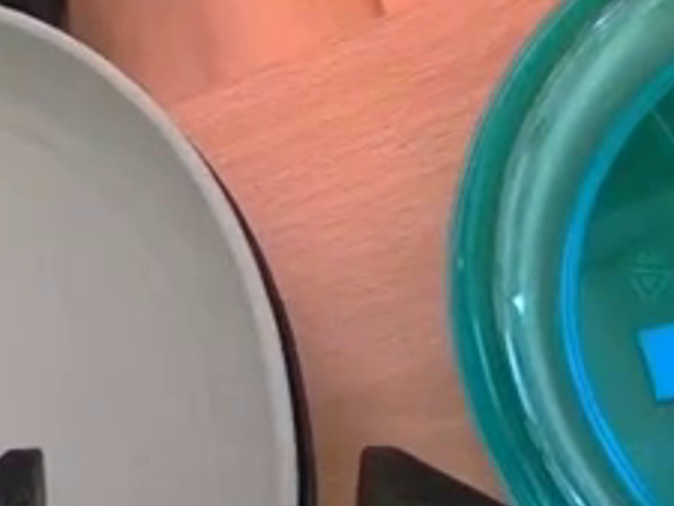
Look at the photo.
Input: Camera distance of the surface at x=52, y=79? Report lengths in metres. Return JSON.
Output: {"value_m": 0.178}
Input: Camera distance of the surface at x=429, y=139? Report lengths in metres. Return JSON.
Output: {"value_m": 0.201}
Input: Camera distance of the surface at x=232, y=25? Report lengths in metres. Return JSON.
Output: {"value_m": 0.404}
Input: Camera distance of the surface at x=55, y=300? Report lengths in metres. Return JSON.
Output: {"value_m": 0.182}
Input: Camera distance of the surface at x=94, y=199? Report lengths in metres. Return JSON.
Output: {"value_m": 0.178}
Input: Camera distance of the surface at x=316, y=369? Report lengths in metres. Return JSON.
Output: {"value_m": 0.185}
